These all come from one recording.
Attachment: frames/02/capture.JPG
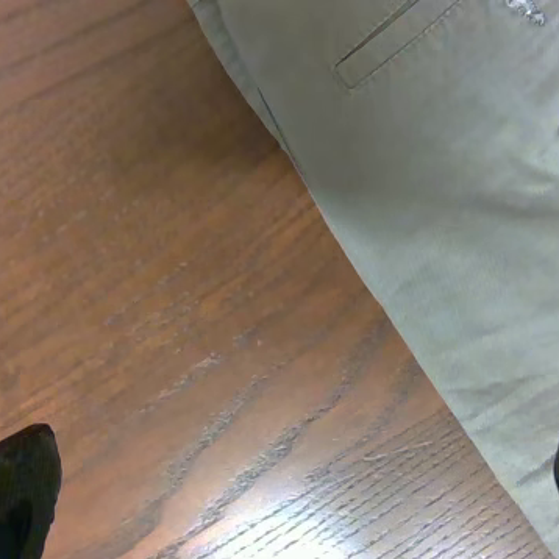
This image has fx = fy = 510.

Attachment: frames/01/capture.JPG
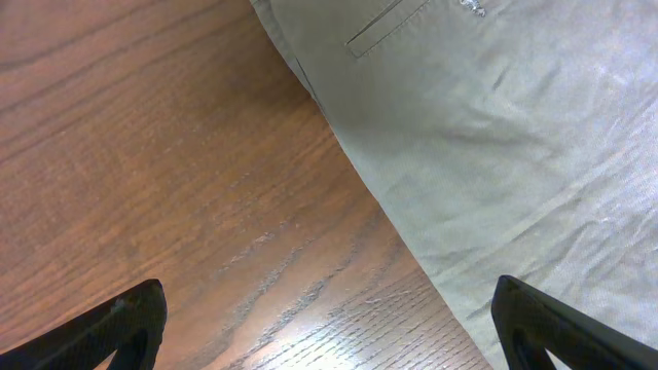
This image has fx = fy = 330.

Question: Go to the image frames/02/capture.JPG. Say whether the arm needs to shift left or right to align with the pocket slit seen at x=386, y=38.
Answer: right

